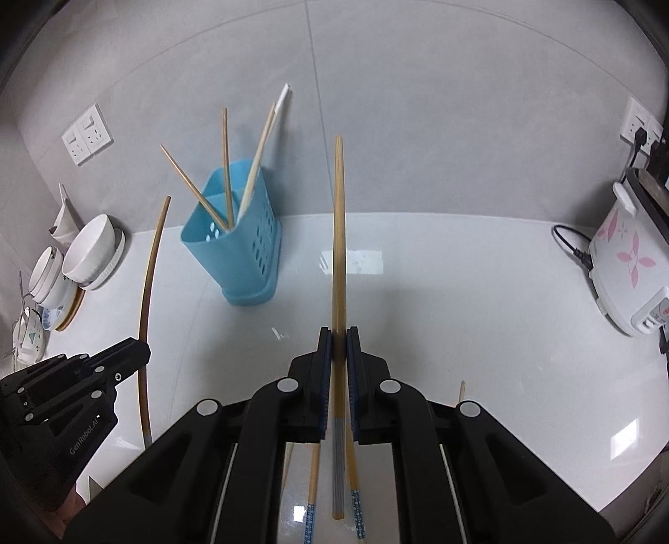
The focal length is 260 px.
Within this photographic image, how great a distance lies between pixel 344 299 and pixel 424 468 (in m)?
0.095

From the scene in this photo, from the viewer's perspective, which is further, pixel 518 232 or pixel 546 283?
pixel 518 232

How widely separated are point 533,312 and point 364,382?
0.341m

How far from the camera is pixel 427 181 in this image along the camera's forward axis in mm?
359

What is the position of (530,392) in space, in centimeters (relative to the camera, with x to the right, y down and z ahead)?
(23.5, 14.8, 22.7)

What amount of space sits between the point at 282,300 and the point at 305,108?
0.257 meters

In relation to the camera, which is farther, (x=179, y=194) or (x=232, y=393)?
(x=179, y=194)

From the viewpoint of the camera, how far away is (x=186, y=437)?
50mm

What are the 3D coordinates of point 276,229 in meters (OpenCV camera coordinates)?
(-0.100, -0.068, 0.392)

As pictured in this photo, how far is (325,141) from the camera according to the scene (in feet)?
1.046

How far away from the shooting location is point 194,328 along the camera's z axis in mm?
323

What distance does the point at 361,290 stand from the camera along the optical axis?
339 mm

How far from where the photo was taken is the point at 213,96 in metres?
0.254

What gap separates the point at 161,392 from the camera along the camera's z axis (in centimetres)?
26.4

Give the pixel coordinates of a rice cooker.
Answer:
(627, 272)

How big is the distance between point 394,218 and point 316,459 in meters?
0.362

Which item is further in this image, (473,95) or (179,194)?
(179,194)

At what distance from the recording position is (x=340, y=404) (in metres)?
0.120
